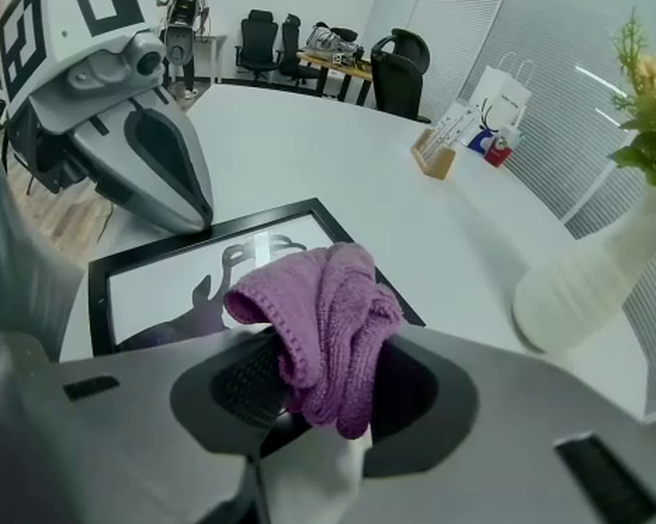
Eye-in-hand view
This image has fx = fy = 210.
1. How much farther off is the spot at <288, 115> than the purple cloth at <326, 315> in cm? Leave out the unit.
24.8
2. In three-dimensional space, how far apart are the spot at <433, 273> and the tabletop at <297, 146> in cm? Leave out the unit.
24.8
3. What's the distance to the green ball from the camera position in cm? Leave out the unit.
Not in this picture
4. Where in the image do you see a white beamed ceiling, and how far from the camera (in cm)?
White beamed ceiling not found
